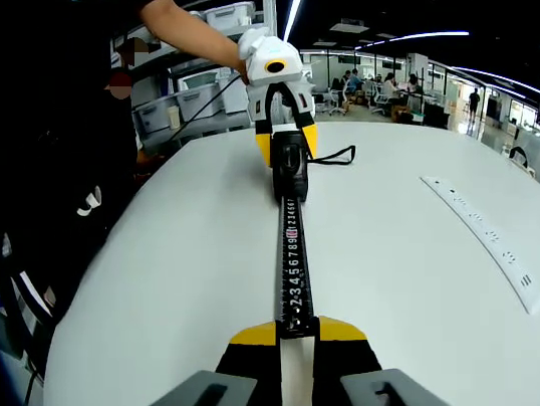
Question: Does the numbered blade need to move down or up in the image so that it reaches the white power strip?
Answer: up

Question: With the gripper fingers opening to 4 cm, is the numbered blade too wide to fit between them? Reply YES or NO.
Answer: NO

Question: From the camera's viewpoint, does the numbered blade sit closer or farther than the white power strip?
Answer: closer

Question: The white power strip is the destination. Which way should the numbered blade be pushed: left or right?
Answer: right

